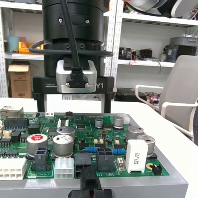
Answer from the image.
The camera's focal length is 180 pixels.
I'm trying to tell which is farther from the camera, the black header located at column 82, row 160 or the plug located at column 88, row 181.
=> The black header.
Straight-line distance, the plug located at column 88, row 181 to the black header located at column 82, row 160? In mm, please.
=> 26 mm.
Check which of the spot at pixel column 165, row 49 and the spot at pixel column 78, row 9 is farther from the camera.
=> The spot at pixel column 165, row 49.
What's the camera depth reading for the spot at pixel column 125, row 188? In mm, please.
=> 128 mm.
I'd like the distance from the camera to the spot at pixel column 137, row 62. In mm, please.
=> 2557 mm.
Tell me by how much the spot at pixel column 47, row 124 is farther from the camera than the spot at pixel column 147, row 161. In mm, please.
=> 69 mm.
